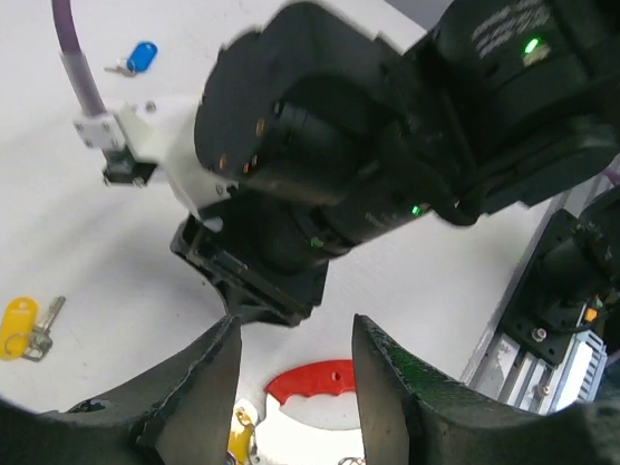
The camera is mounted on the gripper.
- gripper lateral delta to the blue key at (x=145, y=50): 16.9cm left.
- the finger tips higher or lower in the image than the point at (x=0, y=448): Higher.
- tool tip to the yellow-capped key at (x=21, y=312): 27.8cm.
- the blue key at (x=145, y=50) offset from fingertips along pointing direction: 39.5cm.
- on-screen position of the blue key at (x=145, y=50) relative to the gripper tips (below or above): Above.
